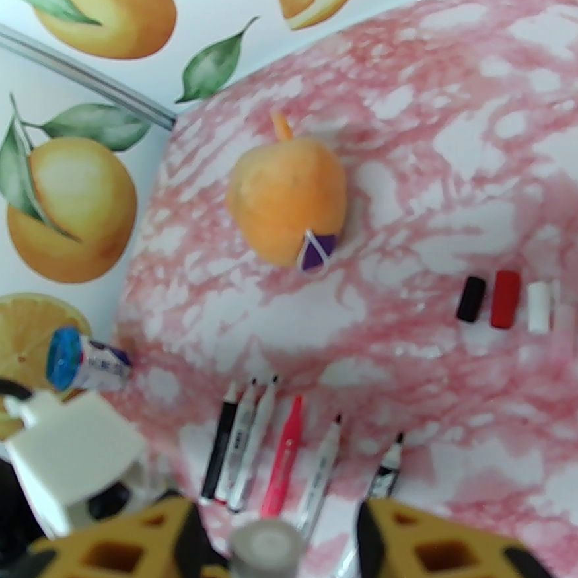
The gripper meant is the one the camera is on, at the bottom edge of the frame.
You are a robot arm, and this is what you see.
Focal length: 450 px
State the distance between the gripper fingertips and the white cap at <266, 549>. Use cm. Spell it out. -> one centimetre
